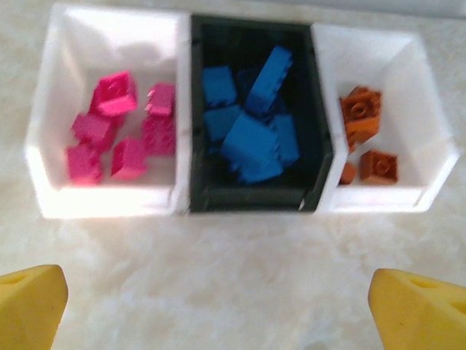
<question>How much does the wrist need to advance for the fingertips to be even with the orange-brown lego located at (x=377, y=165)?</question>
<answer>22.5 centimeters.</answer>
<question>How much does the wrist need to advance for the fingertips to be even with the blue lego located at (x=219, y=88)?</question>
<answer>24.9 centimeters.</answer>
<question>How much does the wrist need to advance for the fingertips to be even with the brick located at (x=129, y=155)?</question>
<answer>18.2 centimeters.</answer>
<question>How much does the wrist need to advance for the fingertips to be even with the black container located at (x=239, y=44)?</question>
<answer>26.1 centimeters.</answer>
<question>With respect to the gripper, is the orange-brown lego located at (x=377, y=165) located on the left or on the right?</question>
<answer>Right.</answer>
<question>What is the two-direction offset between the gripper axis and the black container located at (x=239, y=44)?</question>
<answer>Right: 2.2 centimeters; up: 5.2 centimeters.</answer>
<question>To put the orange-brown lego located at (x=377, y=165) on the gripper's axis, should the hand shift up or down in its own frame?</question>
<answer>Down.</answer>
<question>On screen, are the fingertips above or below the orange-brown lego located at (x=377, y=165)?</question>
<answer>Below.</answer>
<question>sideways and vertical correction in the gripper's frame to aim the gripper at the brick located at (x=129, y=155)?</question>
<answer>Left: 7.8 centimeters; down: 3.5 centimeters.</answer>
